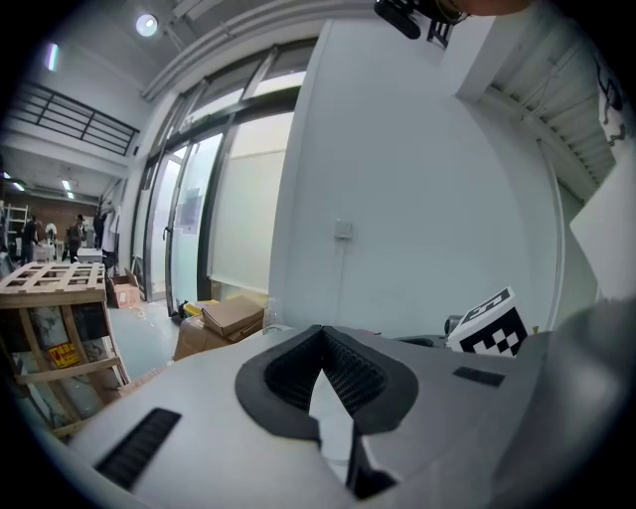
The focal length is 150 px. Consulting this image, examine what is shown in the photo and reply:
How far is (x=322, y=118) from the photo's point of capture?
73.5 centimetres

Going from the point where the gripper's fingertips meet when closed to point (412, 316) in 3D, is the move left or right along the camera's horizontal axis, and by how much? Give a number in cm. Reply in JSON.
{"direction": "right", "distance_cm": 44.8}

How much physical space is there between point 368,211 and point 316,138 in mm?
521

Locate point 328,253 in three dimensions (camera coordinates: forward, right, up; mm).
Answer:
(724, 42, -1)

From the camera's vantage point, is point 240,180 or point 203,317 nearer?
point 203,317

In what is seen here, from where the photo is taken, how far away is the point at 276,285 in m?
0.747

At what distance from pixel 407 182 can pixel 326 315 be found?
0.790 m

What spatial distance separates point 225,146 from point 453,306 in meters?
2.260

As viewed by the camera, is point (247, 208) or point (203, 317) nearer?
point (203, 317)

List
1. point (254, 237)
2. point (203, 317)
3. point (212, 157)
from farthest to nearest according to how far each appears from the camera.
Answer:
point (212, 157) > point (254, 237) > point (203, 317)

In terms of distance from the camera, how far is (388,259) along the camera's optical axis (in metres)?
0.675

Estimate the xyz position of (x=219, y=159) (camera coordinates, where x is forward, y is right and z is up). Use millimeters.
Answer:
(1199, -1012, 939)

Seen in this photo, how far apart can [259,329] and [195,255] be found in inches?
49.02

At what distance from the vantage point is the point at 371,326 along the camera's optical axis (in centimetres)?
67.1

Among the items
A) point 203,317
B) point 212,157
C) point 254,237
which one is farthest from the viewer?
point 212,157

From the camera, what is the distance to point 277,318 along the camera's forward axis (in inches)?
16.46

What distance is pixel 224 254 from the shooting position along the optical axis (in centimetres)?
123.9

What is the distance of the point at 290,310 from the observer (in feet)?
2.441

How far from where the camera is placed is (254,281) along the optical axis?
116.7cm

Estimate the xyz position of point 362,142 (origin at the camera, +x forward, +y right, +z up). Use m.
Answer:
(0.696, 0.231, 0.602)

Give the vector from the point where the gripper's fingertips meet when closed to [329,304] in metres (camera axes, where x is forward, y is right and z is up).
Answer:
(0.604, 0.039, -0.202)

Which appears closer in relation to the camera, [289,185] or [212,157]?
[289,185]

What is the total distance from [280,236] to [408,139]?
0.894m

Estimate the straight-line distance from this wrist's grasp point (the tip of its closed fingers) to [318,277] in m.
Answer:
0.623

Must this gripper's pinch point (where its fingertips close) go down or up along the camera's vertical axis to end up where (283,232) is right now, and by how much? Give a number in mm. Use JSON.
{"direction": "up", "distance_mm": 158}

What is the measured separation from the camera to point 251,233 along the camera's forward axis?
117.4cm

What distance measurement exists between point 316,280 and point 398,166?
729 millimetres
